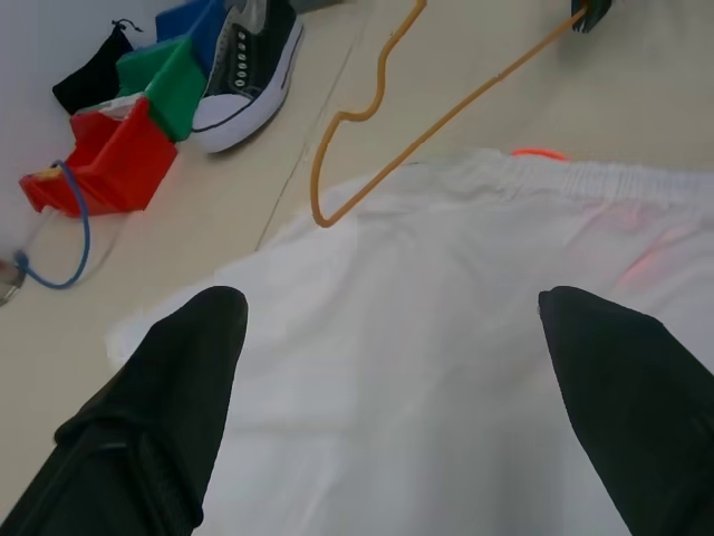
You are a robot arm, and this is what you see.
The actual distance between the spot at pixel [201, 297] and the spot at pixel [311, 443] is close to 193 millimeters.
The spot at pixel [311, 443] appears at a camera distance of 261 millimeters.
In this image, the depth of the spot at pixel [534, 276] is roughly 263 millimeters.
